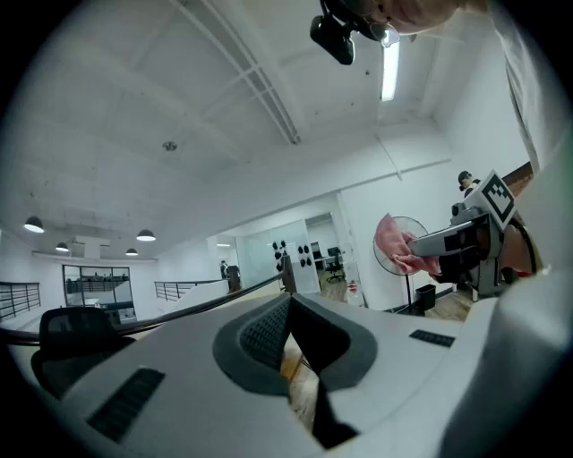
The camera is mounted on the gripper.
depth reading for the pink cloth at (395, 243) = 0.14 m
the pink cloth at (395, 243) to the surface at (251, 262) straight line = 5.03 m
closer to viewer the surface at (189, 255) vs the surface at (376, 174) = the surface at (376, 174)
the surface at (251, 262) depth value = 4.76 m
the surface at (187, 199) camera depth = 3.52 m
